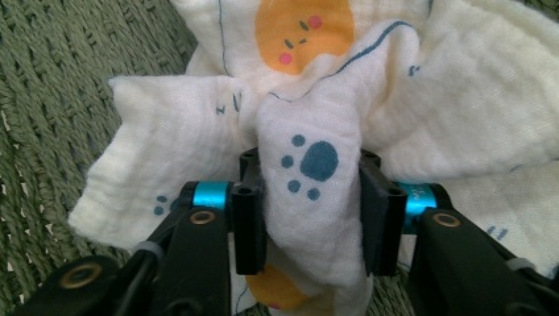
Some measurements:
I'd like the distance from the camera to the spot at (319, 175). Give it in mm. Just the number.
84
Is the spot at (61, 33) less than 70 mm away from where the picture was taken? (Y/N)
N
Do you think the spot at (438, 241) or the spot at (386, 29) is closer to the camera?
spot at (438, 241)
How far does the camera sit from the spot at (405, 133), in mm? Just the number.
98
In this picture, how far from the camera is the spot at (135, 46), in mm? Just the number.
129
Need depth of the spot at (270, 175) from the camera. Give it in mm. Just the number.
87
